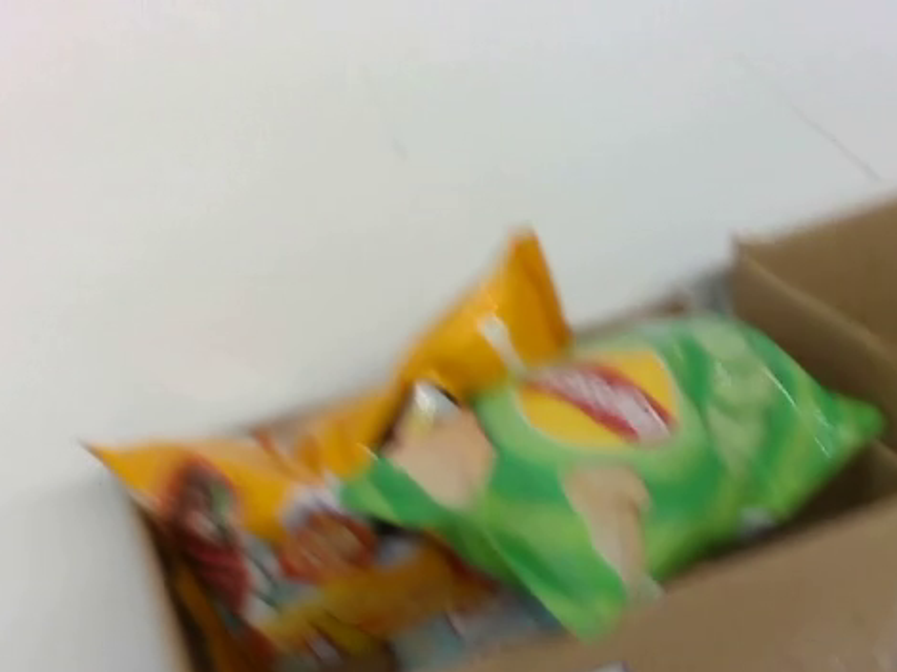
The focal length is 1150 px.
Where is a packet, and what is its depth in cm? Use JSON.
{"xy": [584, 478], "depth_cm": 42.3}
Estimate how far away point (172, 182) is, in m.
0.51
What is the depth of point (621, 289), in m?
0.62
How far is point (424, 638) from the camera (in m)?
0.53
